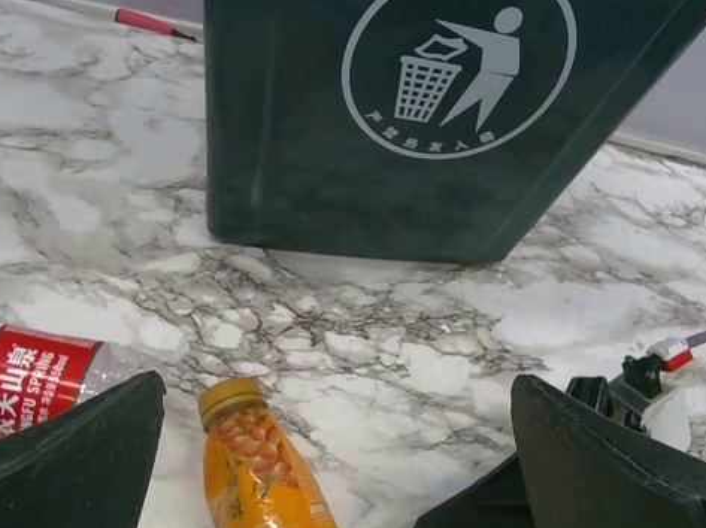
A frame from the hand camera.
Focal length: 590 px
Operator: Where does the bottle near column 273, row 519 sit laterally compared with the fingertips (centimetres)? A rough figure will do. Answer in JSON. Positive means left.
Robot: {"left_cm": 4}
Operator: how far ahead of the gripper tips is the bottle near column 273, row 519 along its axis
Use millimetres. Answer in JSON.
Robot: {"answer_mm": 28}
